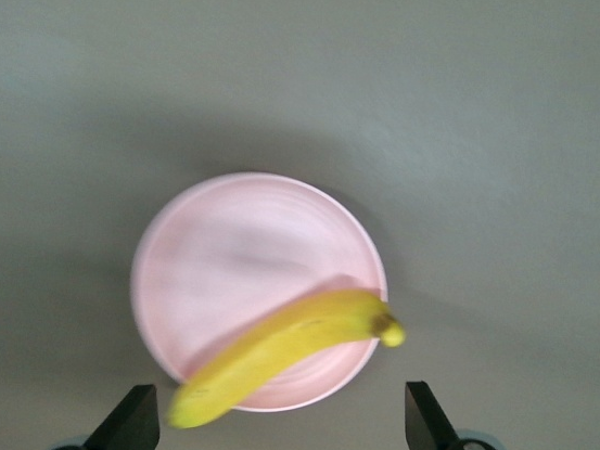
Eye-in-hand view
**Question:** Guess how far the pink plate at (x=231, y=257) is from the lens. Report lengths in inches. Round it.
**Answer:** The pink plate at (x=231, y=257) sits about 13 inches away.

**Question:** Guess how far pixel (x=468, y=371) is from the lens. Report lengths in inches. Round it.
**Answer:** Pixel (x=468, y=371) sits about 14 inches away.

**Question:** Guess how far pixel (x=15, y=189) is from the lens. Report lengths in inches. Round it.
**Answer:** Pixel (x=15, y=189) sits about 14 inches away.

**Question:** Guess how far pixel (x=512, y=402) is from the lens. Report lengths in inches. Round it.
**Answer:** Pixel (x=512, y=402) sits about 14 inches away.

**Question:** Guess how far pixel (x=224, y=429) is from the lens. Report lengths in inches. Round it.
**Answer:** Pixel (x=224, y=429) sits about 15 inches away.

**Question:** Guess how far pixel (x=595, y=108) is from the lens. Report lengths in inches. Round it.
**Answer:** Pixel (x=595, y=108) sits about 12 inches away.

